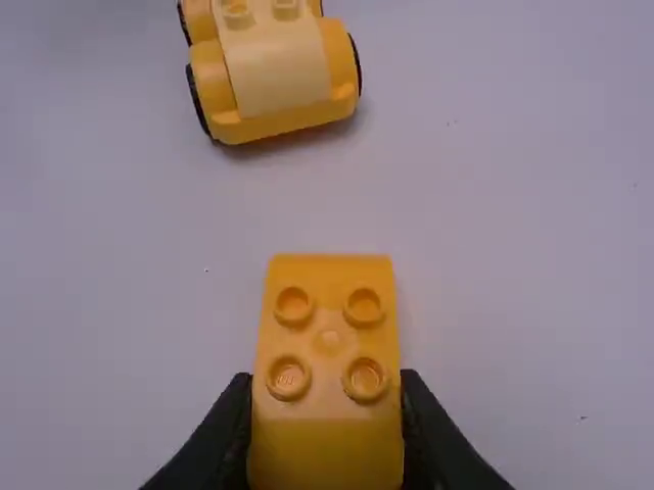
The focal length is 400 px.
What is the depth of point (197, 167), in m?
0.152
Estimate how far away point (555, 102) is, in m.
0.161
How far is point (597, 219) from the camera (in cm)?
12.9
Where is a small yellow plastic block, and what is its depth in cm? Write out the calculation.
Position in the image: (325, 385)
Edge pixels: (254, 372), (399, 372)
Size in pixels = 399 - 254 = 145 px
Actual size ≈ 3.2 cm
Depth = focal length * actual size / size in pixels = 400 * 3.2 / 145 = 8.8 cm
